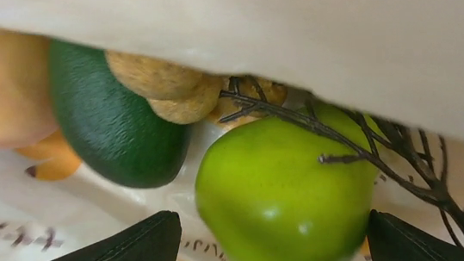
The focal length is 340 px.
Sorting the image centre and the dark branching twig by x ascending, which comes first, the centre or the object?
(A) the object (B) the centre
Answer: B
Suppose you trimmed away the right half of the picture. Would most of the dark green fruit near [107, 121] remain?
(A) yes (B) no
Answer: A
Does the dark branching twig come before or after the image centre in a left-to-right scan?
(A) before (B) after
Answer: B
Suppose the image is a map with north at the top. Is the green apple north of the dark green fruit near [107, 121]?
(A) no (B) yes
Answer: A
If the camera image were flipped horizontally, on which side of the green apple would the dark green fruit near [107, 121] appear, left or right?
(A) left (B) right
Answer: B
